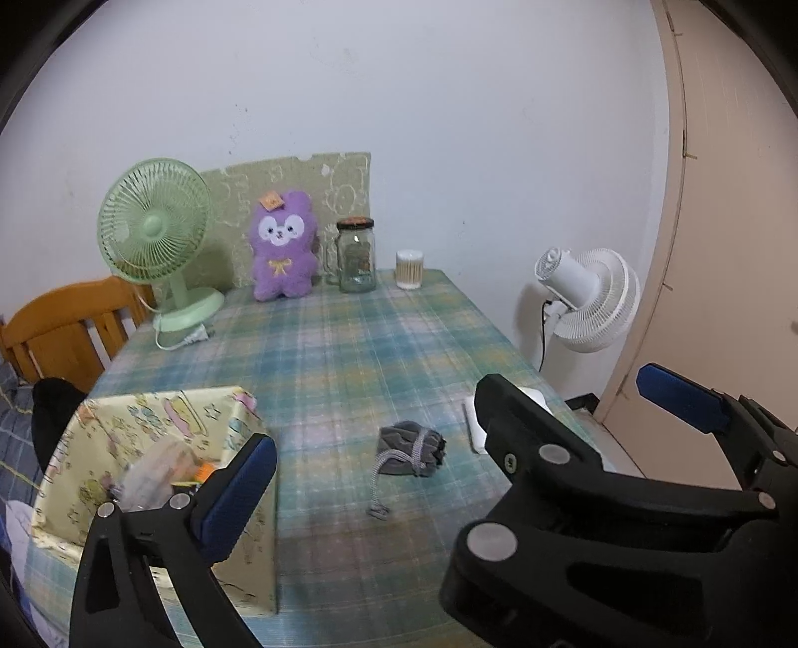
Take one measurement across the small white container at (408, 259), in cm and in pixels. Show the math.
Real size ~ 8.1 cm
Opposite edges: (409, 249), (409, 289)
Size in pixels = 289 - 249 = 40 px
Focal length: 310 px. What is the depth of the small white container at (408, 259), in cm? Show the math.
Distance = focal length * real size / size in pixels = 310 * 8.1 / 40 = 62.8 cm
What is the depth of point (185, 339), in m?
0.430
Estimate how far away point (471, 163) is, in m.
0.618
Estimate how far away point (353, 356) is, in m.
0.421
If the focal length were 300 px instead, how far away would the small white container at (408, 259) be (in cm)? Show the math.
Distance = focal length * real size / size in pixels = 300 * 8.1 / 40 = 60.8 cm
